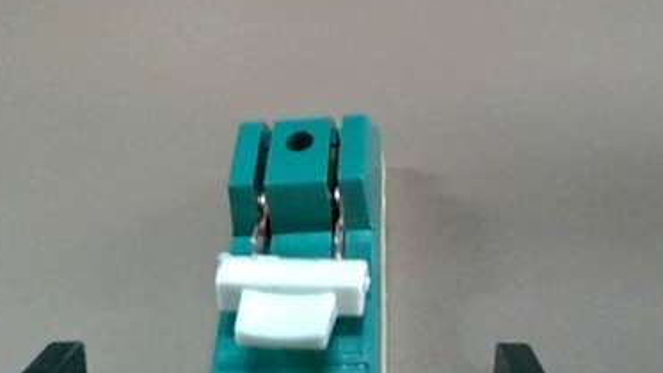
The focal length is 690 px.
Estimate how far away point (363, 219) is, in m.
0.20
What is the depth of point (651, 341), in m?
0.20
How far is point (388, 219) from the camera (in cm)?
24.2
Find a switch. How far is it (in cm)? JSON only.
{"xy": [297, 320], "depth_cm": 16.9}
